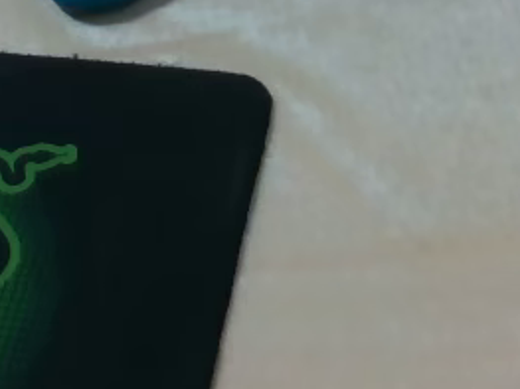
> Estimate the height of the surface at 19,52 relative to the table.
Measured up from the table, the surface at 19,52 is at 0.0cm.
